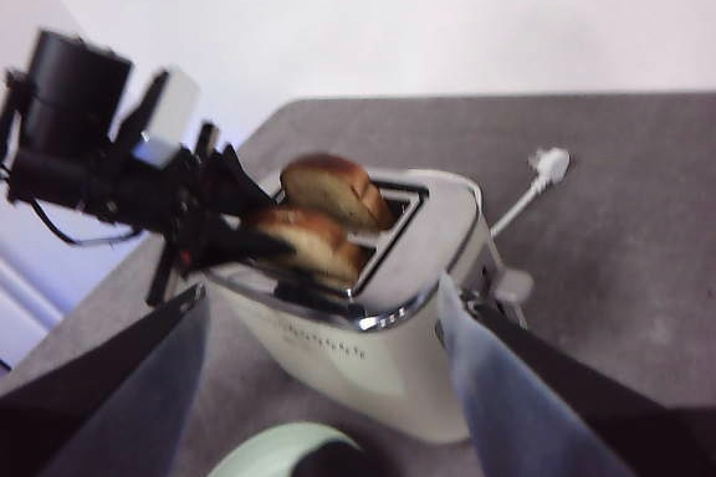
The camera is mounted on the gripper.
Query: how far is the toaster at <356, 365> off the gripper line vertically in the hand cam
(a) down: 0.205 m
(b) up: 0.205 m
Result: (a) down: 0.205 m
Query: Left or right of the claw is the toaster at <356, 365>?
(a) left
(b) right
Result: (b) right
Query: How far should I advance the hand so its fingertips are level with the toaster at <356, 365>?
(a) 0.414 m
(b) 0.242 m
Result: (b) 0.242 m
